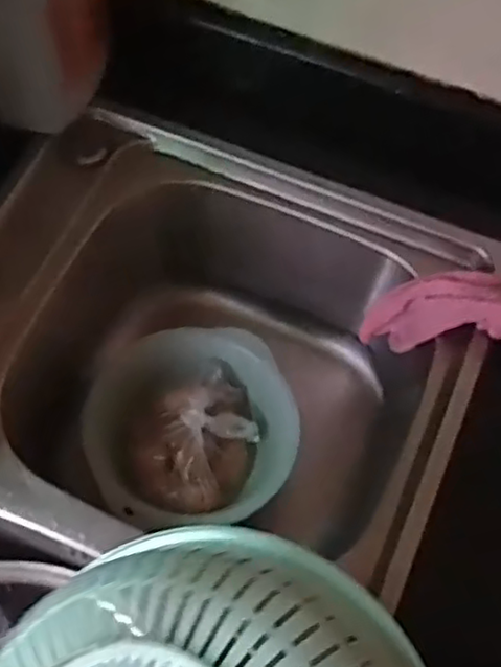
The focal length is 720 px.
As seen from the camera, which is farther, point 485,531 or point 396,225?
point 485,531

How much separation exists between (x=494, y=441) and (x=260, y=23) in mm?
612

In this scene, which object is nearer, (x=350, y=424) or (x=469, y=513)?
(x=350, y=424)

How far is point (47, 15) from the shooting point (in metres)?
0.583

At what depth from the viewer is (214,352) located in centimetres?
69.1

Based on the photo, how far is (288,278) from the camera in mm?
743

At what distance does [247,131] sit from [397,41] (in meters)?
0.165

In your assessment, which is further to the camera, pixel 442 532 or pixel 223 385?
pixel 442 532

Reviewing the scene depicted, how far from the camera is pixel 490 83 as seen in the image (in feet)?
2.166

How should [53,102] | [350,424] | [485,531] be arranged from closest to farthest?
[53,102]
[350,424]
[485,531]

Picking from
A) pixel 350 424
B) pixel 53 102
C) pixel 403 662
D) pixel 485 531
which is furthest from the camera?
pixel 485 531

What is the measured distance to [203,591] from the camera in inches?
12.97

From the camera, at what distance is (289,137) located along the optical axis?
29.48 inches

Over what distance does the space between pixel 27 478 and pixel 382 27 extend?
1.600ft

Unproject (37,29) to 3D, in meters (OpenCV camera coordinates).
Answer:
(-0.167, -0.234, 0.584)

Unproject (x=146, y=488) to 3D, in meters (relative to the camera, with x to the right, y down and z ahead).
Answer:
(-0.097, 0.145, 0.654)

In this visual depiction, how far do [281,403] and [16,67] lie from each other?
36.1 cm

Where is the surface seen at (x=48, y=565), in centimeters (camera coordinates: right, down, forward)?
(-16.3, 18.7, 55.1)

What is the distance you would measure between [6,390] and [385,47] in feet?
1.455

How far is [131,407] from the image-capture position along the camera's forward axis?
67.1 cm

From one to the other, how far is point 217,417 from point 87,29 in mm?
355

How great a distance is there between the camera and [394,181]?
71.7 centimetres

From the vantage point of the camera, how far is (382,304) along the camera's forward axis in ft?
2.151
